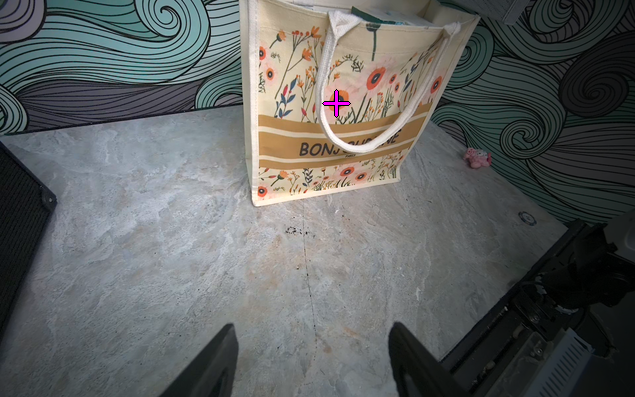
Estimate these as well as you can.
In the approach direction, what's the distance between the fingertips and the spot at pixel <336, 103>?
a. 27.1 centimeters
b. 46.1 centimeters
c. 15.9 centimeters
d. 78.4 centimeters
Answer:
a
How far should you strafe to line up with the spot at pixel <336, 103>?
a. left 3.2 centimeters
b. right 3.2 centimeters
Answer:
b
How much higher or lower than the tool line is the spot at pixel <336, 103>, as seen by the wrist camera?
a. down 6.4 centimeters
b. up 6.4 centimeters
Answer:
b
